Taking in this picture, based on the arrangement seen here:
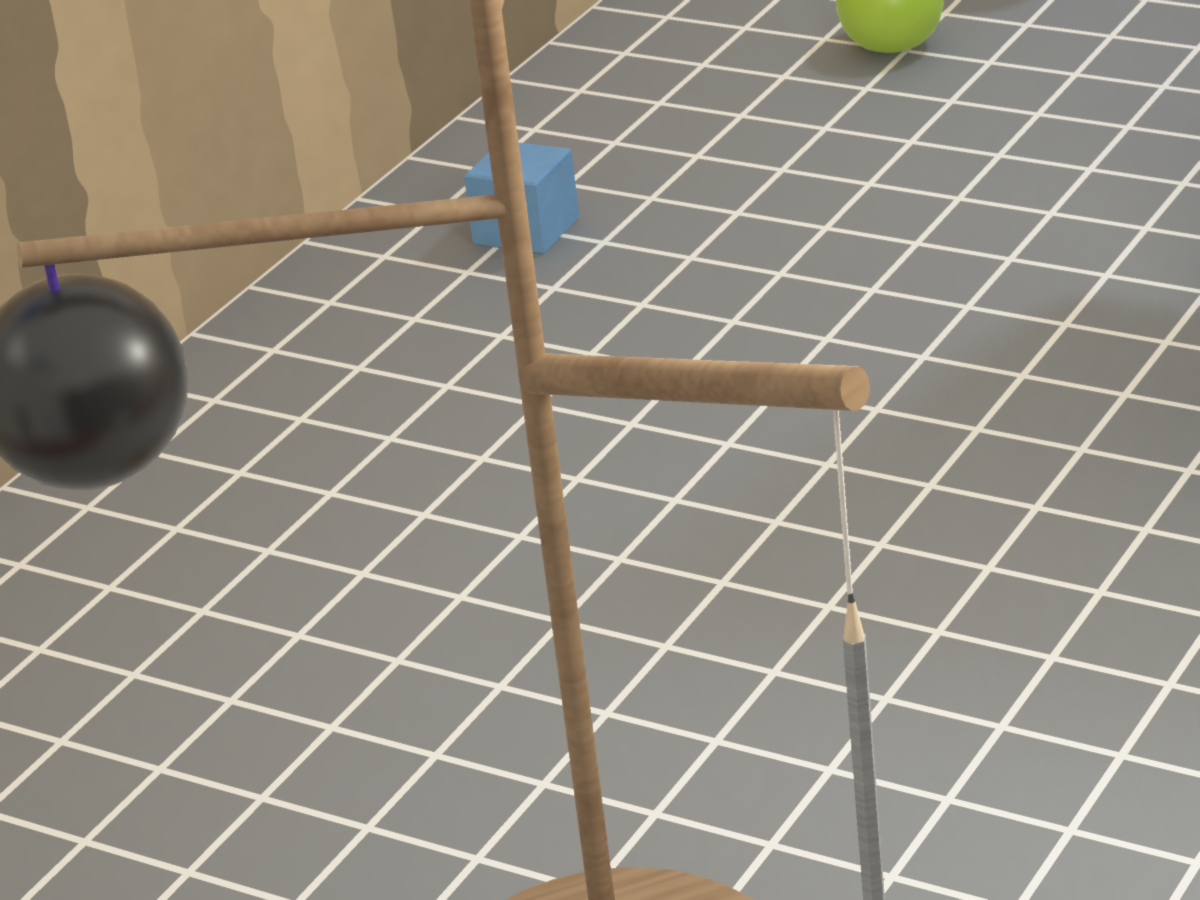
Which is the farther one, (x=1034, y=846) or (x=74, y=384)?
(x=1034, y=846)

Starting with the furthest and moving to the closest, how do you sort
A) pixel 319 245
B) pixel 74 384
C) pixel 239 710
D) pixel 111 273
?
pixel 319 245 > pixel 111 273 > pixel 239 710 > pixel 74 384

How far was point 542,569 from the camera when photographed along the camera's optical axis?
1488 mm

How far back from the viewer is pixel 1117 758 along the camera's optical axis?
1.330 metres

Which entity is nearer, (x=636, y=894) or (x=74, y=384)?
(x=74, y=384)

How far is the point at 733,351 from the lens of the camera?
163.5 centimetres

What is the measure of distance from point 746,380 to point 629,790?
14.34 inches

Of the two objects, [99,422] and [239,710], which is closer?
[99,422]

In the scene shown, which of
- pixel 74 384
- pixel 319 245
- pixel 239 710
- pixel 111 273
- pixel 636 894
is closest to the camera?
pixel 74 384

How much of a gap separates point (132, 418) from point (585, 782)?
0.796ft

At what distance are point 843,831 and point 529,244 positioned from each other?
34.4cm

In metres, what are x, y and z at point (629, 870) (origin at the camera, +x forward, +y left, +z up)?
(1.279, -0.011, -0.159)

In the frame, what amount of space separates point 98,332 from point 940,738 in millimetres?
472

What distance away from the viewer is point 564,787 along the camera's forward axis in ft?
4.433

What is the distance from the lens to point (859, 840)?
1.089 meters

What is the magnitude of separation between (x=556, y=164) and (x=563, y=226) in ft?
0.117

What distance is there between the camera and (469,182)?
5.696 ft

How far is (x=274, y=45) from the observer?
1.725 metres

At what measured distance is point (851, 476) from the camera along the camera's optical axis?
1528 mm

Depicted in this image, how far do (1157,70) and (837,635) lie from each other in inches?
21.85

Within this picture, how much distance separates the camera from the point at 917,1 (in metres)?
1.871

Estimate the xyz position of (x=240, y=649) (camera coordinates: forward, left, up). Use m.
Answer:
(1.459, 0.155, -0.086)

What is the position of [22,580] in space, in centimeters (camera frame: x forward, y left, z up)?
(152.4, 26.1, -5.9)
